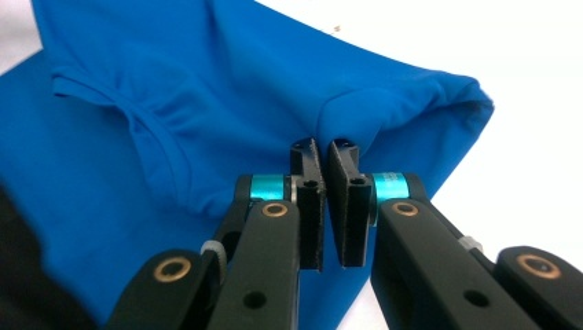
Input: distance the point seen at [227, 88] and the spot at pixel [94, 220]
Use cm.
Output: About 11.3 centimeters.
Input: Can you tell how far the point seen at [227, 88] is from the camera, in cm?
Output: It's roughly 17.6 centimeters from the lens.
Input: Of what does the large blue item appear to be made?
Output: Soft, smooth fabric
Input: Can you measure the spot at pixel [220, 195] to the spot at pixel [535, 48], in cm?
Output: Around 24.1 centimeters, point to point.
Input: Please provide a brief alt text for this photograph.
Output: Robotic gripper over a blue garment
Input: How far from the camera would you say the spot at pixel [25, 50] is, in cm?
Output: Around 28.4 centimeters.
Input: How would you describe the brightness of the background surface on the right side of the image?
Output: The surface is very bright and appears almost uniformly white, with little visible detail.
